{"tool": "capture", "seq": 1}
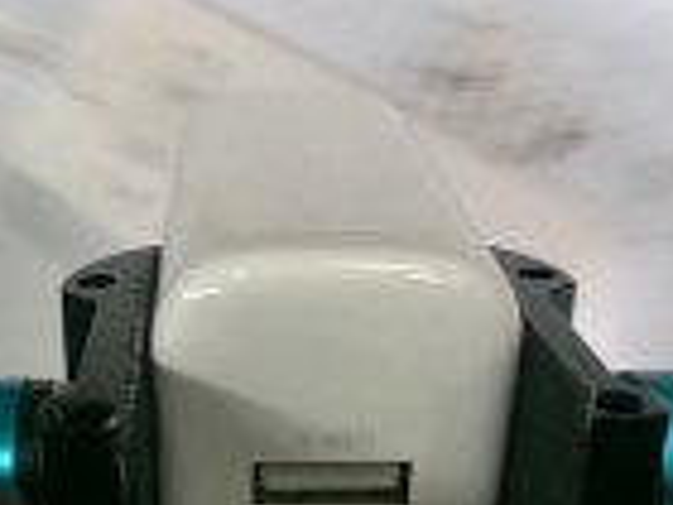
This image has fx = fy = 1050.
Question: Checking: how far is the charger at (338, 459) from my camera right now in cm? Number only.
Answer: 9.5

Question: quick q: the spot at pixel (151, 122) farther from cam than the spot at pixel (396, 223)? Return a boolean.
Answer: true

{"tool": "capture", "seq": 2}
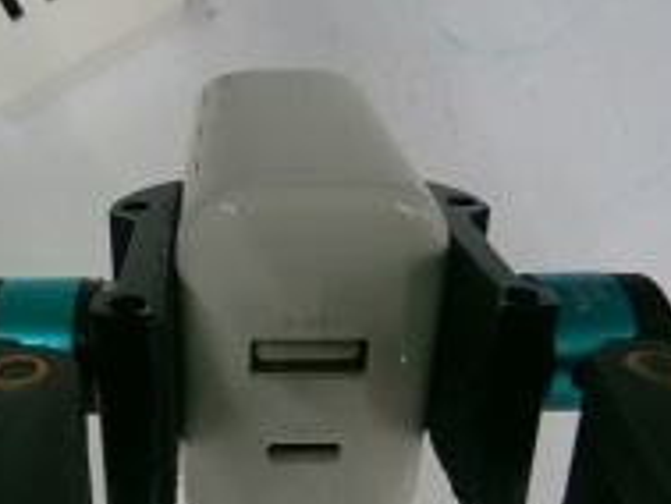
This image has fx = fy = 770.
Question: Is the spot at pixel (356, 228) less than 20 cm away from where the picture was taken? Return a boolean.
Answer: true

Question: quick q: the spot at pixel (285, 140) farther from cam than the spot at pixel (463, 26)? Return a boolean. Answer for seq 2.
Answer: false

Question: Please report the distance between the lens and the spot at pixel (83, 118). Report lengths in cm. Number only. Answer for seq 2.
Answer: 28.4

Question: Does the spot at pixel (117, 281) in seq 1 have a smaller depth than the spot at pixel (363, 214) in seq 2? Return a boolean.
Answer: false

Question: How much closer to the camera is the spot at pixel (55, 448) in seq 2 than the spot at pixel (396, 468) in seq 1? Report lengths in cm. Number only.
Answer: 3.5

